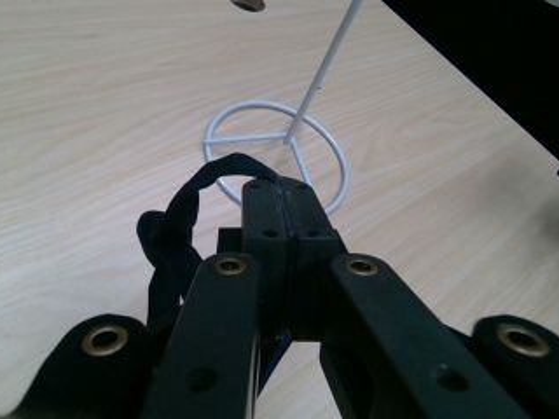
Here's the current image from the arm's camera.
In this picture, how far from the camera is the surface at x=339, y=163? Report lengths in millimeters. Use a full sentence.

Looking through the camera, the surface at x=339, y=163 is about 374 mm away.

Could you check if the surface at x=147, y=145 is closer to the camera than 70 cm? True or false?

True

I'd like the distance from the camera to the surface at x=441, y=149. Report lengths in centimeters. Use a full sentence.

The depth of the surface at x=441, y=149 is 44.7 cm.

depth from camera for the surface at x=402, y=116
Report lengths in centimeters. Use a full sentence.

From the lens, the surface at x=402, y=116 is about 45.6 cm away.

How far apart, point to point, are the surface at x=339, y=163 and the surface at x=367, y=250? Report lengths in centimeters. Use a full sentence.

The surface at x=339, y=163 and the surface at x=367, y=250 sit about 9.3 cm from each other.

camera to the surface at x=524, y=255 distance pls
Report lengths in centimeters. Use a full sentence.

Measured from the camera, the surface at x=524, y=255 is 40.0 cm away.

